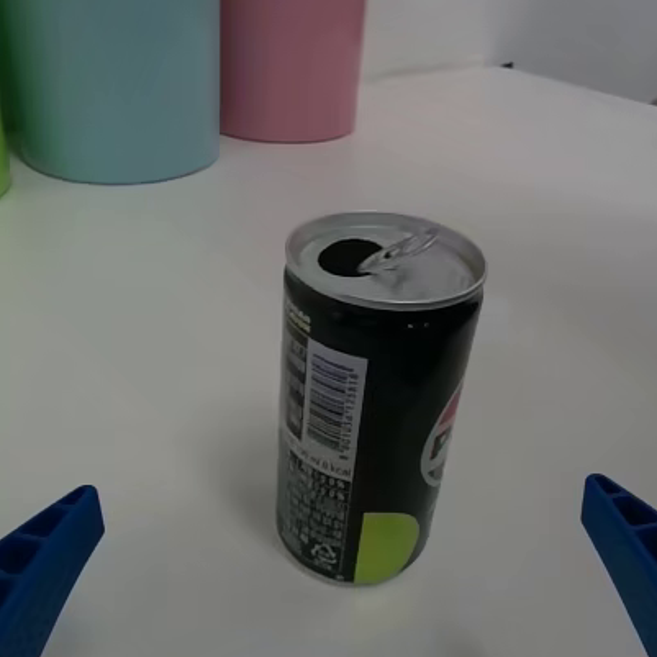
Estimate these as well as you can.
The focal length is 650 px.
(1) I'm about to grab the small short aluminium drink can. How wide is it, in centimetres? Return JSON.
Solution: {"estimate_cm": 4.8}
(2) Length of the small short aluminium drink can (longest side), in centimetres? Return JSON.
Solution: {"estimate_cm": 11.3}
(3) Estimate depth: the small short aluminium drink can. Give it in centimetres. Return JSON.
Solution: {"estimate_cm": 15.9}
